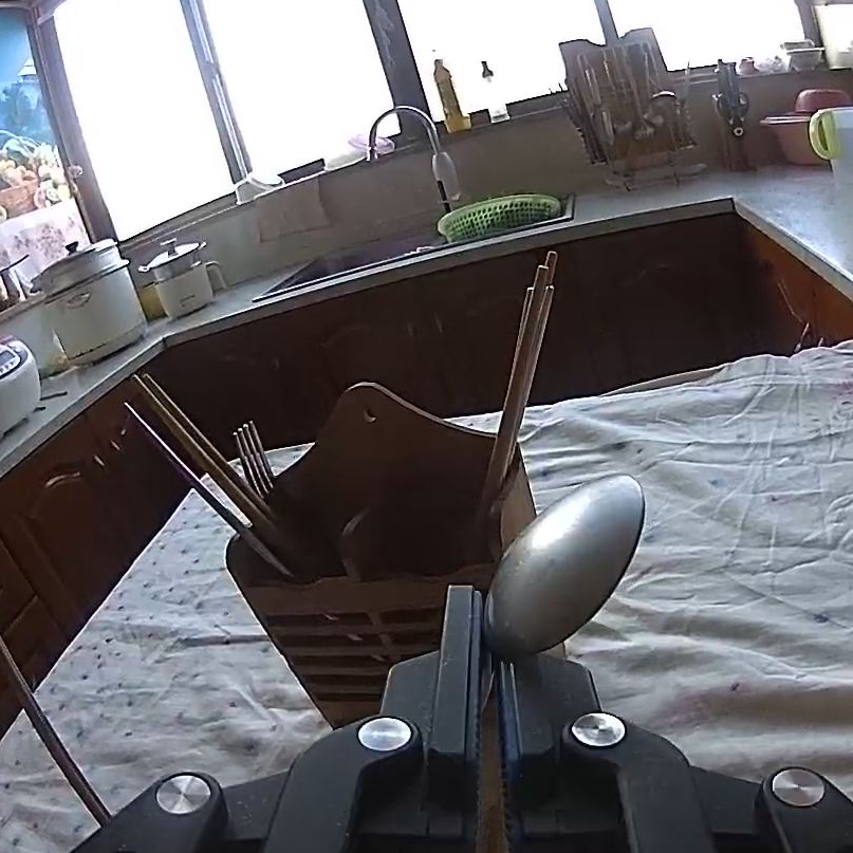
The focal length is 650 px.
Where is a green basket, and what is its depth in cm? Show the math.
Position in the image: (525, 208)
Edge pixels: (439, 230), (559, 199)
Apparent size = √((559 − 439)² + (230 − 199)²) = 124 px
Actual size ≈ 27.5 cm
Distance = focal length × actual size ÷ apparent size = 650 × 27.5 ÷ 124 = 144.2 cm
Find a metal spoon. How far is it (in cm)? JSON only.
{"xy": [567, 561], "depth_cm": 10.0}
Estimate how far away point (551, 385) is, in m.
1.390
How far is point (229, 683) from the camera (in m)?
0.395
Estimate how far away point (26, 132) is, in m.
1.688
